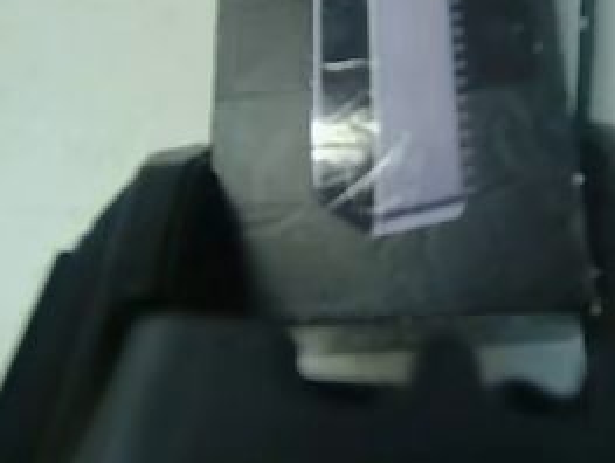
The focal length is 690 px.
How far into the scene is the surface at (206,94), counting from the camera? Reply in plain English.
Answer: Close to 168 mm.
How far into the scene is the surface at (510,209), counting from the camera? Reply in plain English.
Answer: Close to 90 mm.
How far into the scene is the surface at (122,309), counting from the camera? Reply in plain English.
Answer: Close to 76 mm.
How far into the scene is the lid seen at (396,40), counting from the camera? Reply in plain English.
Answer: Close to 103 mm.
How far into the scene is the surface at (227,183), counting from the camera? Reply in plain English.
Answer: Close to 102 mm.
How far into the scene is the surface at (293,293), counting from the camera? Reply in plain English.
Answer: Close to 94 mm.
